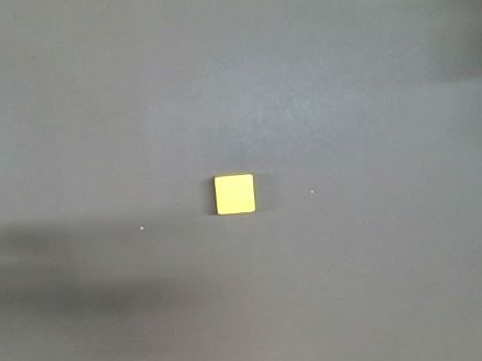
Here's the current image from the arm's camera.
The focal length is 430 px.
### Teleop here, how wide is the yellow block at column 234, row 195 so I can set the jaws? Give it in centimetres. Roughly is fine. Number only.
5

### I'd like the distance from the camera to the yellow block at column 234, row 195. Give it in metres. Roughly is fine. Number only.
0.56

